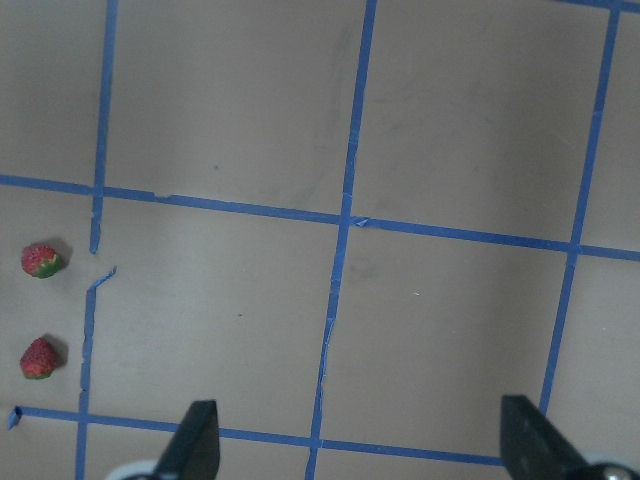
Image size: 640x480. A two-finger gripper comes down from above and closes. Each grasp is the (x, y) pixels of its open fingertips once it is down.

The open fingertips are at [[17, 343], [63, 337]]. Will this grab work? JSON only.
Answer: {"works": false, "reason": "slips"}

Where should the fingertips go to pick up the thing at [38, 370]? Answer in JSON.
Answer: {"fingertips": [[17, 366], [69, 351]]}

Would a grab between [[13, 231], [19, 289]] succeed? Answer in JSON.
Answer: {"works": false, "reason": "misses"}

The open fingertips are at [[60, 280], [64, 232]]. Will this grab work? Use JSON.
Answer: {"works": false, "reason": "slips"}

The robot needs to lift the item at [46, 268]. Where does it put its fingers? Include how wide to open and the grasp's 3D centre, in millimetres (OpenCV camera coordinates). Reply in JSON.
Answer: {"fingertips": [[34, 233], [52, 286]], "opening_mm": 55, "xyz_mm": [-275, 18, 457]}

